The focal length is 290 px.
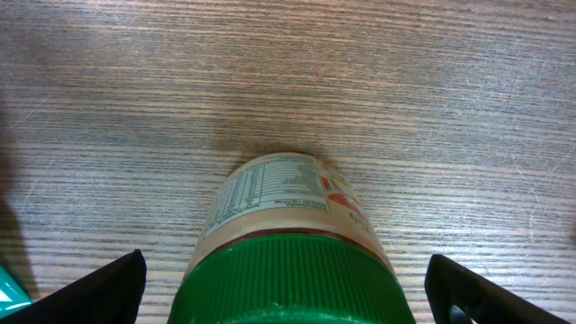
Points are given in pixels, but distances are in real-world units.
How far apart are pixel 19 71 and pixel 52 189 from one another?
0.174 ft

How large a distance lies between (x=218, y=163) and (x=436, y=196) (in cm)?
10.4

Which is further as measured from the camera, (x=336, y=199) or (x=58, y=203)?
(x=58, y=203)

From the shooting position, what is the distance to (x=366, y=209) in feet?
0.464

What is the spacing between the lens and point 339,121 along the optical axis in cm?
12.5

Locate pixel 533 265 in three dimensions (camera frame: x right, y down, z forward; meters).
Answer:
(0.134, 0.057, 0.156)

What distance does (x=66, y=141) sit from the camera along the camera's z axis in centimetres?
12.7

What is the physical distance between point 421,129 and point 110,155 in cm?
13.8

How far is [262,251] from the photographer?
6.6 centimetres

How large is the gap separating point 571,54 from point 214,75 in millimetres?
142

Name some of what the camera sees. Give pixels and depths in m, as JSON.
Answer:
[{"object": "green ribbed lid", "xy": [292, 279], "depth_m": 0.059}]

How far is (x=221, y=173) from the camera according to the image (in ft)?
0.437

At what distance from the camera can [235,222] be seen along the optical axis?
0.080 metres

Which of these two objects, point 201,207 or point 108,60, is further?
point 201,207

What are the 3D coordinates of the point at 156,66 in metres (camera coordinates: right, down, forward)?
(-0.051, -0.038, 0.115)

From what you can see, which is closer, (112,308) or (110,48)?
(112,308)

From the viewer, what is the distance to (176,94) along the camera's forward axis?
120 millimetres

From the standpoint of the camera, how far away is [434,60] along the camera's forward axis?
116mm
